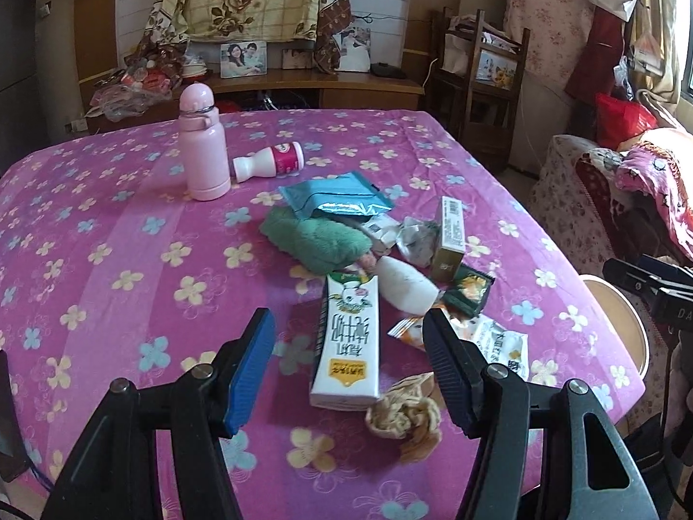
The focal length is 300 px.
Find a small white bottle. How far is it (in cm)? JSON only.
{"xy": [271, 163], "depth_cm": 43.2}
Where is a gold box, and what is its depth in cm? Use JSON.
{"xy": [451, 240], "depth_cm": 29.8}
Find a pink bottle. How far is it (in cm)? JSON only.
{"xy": [203, 144], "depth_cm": 34.6}
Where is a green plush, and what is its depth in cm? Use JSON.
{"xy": [314, 240], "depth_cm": 28.9}
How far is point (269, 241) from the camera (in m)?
0.347
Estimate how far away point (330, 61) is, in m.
1.375
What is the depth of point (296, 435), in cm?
18.6
